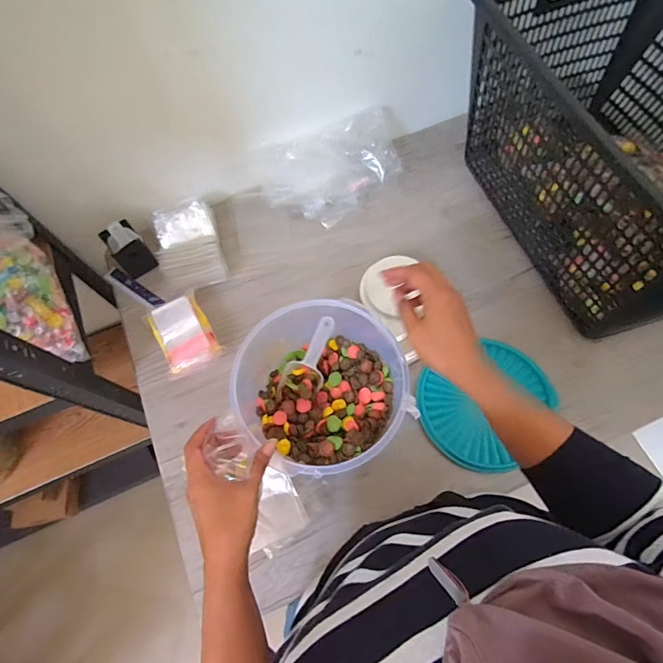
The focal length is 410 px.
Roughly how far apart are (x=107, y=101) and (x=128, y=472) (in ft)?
3.85

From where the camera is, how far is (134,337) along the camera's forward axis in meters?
0.72

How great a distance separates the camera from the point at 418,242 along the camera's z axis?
77.4 cm

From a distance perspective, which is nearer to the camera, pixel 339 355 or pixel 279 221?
pixel 339 355

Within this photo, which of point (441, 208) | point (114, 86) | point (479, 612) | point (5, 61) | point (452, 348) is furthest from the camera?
point (441, 208)

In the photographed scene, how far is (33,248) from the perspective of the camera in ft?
1.91

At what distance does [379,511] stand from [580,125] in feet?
1.84

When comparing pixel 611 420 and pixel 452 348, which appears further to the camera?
pixel 611 420

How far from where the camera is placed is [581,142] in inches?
18.78

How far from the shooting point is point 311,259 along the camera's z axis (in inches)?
30.37

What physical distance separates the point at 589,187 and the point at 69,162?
754 millimetres

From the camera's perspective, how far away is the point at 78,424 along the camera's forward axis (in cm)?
93.0

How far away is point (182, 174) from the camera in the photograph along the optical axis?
76.0 centimetres

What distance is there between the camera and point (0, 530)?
121.8 cm

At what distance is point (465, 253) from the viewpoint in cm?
74.8

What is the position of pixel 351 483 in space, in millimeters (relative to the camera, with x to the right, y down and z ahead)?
(31, 227, 609)

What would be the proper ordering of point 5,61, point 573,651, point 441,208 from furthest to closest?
point 441,208 → point 5,61 → point 573,651

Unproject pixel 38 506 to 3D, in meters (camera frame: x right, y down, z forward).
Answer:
(-0.817, 0.488, 1.139)

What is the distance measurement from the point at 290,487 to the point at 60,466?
68.8 centimetres

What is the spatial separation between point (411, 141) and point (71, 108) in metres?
0.60

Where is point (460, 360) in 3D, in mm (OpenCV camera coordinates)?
(125, 28, 395)

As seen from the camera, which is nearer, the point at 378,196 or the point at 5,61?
the point at 5,61

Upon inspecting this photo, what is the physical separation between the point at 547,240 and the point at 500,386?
358 mm
